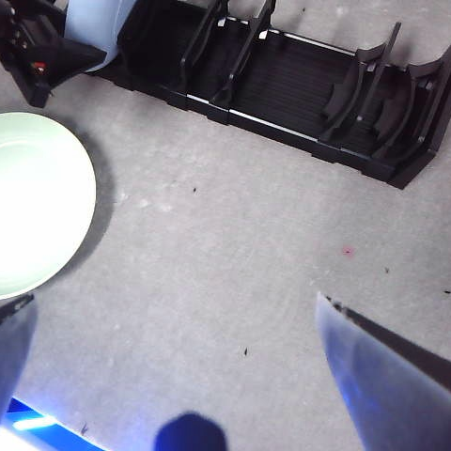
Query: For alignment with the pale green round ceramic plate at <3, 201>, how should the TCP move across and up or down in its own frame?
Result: 195 millimetres left and 71 millimetres down
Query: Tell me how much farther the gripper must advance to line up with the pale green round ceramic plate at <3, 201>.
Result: 322 millimetres
